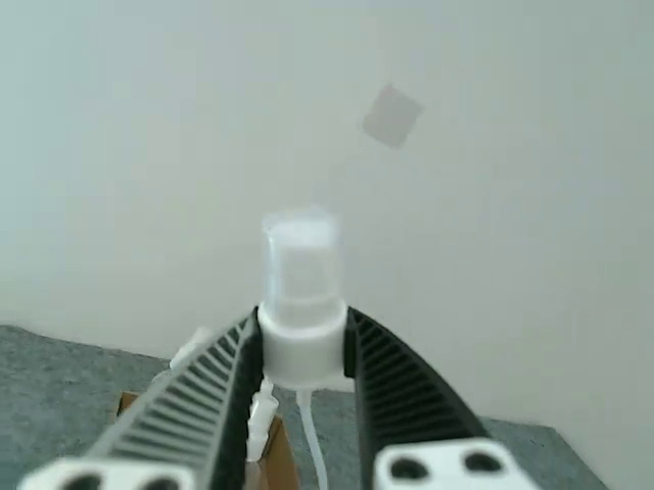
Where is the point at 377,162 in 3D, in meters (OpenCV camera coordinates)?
(0.059, -0.101, 0.529)

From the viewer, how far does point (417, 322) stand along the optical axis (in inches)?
25.23

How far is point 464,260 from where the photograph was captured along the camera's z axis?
2.001 feet

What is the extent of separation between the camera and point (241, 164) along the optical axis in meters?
0.495

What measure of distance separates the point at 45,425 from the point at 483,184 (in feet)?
1.724

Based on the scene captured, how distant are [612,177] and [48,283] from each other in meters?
0.710

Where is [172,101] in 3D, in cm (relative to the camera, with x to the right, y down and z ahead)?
(-15.3, -14.8, 45.9)

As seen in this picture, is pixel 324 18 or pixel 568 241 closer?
pixel 324 18

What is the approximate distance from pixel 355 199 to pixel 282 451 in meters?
0.282

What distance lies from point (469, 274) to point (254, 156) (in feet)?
1.074

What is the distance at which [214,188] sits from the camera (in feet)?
1.637

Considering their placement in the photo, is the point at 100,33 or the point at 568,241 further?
the point at 568,241

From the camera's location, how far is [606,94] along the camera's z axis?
22.30 inches

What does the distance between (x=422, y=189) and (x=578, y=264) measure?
295 mm

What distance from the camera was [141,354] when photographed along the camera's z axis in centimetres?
56.4

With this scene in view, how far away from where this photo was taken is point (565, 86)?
1.802 feet

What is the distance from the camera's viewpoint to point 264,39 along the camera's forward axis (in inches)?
17.84

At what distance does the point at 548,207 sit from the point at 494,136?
0.144 meters

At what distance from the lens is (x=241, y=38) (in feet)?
1.473

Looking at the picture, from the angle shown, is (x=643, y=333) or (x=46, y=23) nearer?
(x=46, y=23)

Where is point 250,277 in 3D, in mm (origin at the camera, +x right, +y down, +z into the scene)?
(-90, 32, 551)
